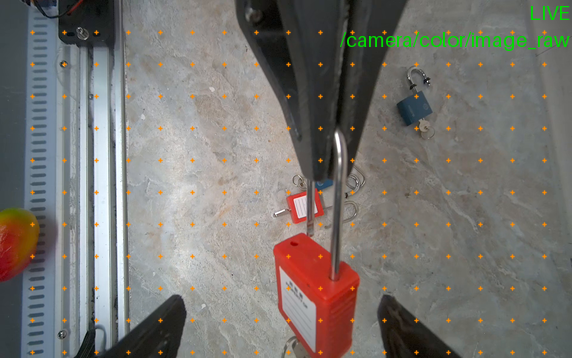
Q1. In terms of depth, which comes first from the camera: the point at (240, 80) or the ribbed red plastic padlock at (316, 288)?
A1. the ribbed red plastic padlock at (316, 288)

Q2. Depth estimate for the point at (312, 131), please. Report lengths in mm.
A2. 63 mm

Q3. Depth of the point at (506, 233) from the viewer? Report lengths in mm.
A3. 336 mm

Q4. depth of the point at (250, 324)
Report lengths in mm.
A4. 295 mm

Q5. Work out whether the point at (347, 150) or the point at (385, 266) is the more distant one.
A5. the point at (385, 266)

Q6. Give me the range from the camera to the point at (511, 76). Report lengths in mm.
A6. 359 mm

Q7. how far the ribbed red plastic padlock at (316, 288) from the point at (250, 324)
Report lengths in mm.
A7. 268 mm

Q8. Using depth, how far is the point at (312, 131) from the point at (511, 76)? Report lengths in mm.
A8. 534 mm

